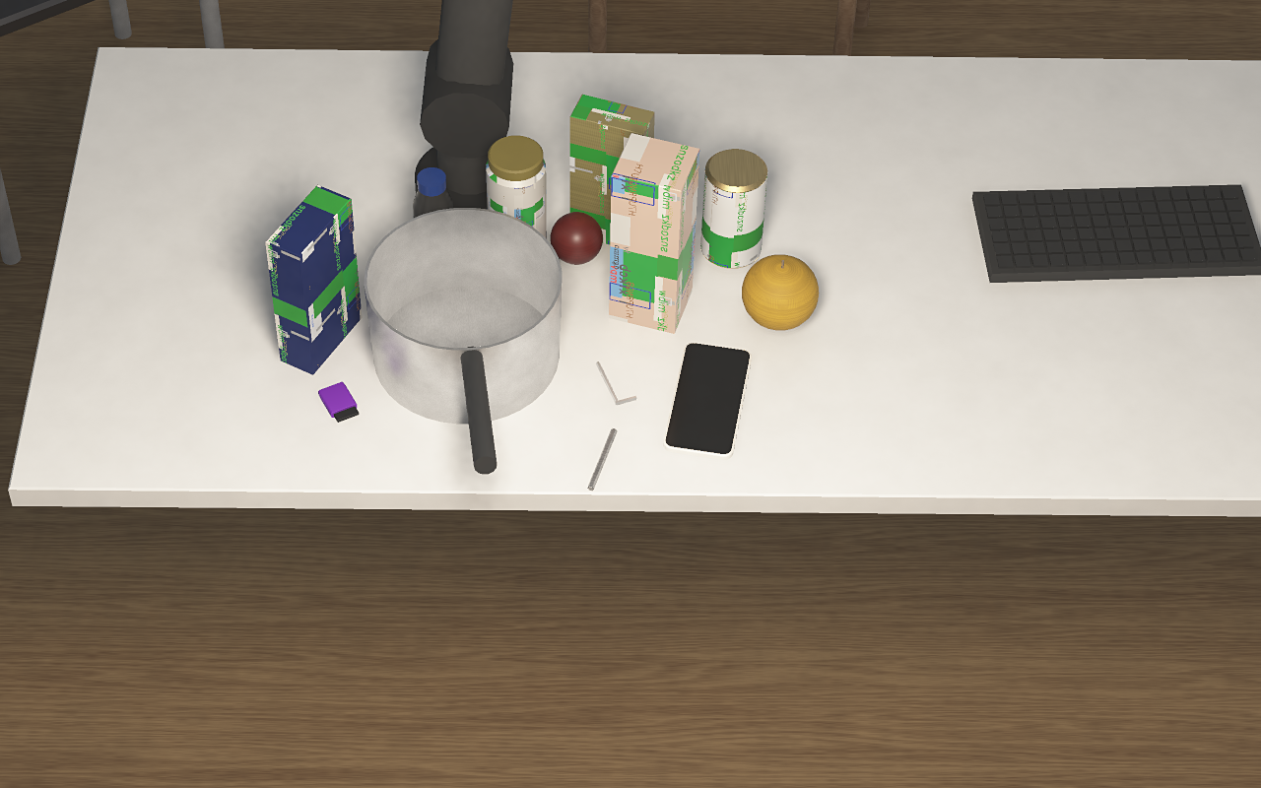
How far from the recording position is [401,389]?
8.414ft

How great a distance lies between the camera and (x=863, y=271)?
2725 millimetres

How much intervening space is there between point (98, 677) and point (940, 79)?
137.8 centimetres

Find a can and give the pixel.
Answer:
(733,208)

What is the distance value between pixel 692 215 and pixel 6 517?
4.563 feet

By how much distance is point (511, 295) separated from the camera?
8.811 feet

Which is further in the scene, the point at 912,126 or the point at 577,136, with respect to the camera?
the point at 912,126

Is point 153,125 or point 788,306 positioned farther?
point 153,125

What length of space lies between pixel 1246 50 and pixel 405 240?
212.4cm

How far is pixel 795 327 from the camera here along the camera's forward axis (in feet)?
8.692

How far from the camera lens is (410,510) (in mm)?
3572

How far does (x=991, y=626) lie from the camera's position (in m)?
3.458

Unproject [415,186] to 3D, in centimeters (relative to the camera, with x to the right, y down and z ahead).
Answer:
(-23.6, -22.7, 276.8)

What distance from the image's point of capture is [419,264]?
104.30 inches

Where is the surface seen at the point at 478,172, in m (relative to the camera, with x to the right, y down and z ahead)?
(-0.164, -0.238, 2.719)

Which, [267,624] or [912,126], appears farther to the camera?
[267,624]

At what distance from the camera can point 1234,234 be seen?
2.751 metres

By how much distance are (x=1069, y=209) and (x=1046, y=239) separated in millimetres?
56
